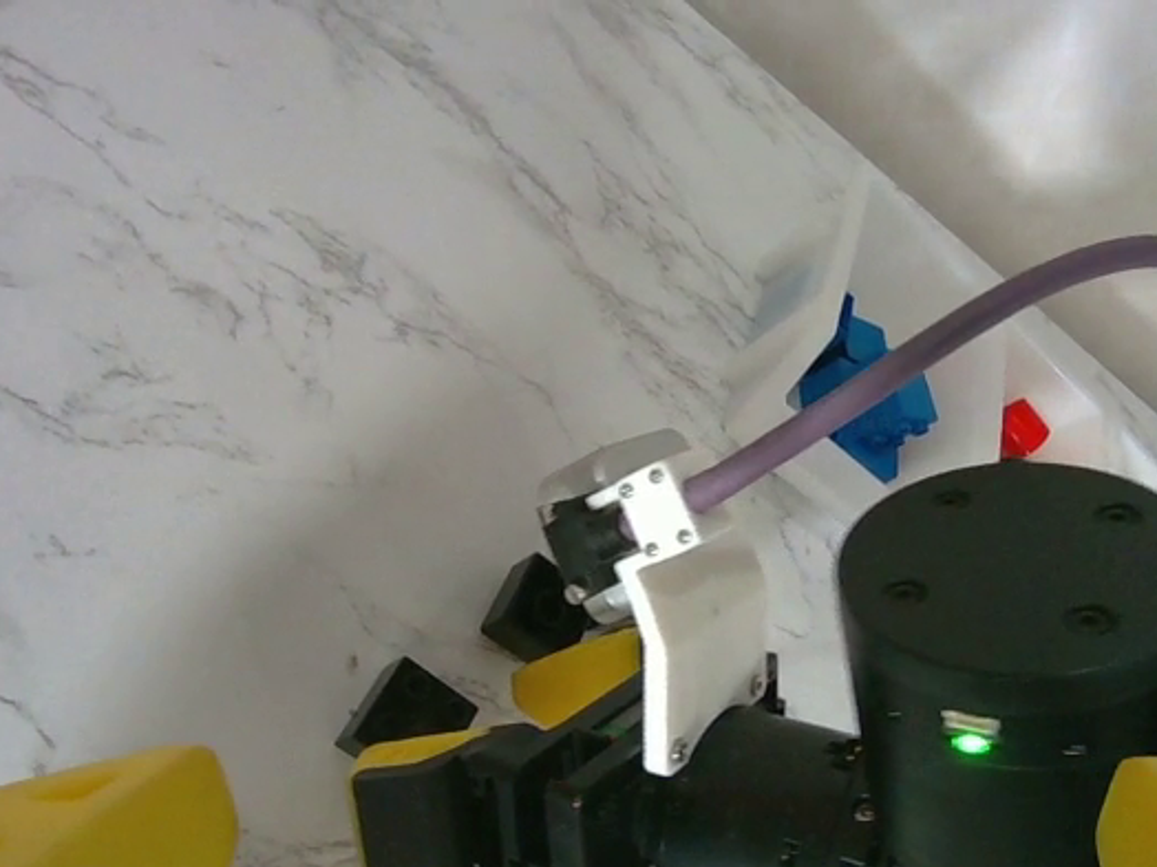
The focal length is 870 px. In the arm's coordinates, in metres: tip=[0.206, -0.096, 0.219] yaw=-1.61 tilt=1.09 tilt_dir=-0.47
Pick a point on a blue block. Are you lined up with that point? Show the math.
Blue block: at (871, 440)
Spot straight below the gripper: (209, 862)
Offset right in the image ~ 0.270 m
Offset up in the image ~ 0.219 m
Image right, in the arm's axes = (cos(yaw), sin(yaw)) = (cos(-1.61), sin(-1.61)) = (-0.039, -0.999)
Image up, in the arm's axes = (-sin(yaw), cos(yaw)) = (0.999, -0.039)
Move = offset right * image right + offset up * image up = 0.270 * (-0.039, -0.999) + 0.219 * (0.999, -0.039) = (0.208, -0.278) m
Target = tip + move = (0.206, -0.096) + (0.208, -0.278) = (0.414, -0.374) m
Distance to move = sqrt(0.208**2 + (-0.278)**2) = 0.347 m
Lined up (within 0.02 m)? 0.347 >= 0.02, so no
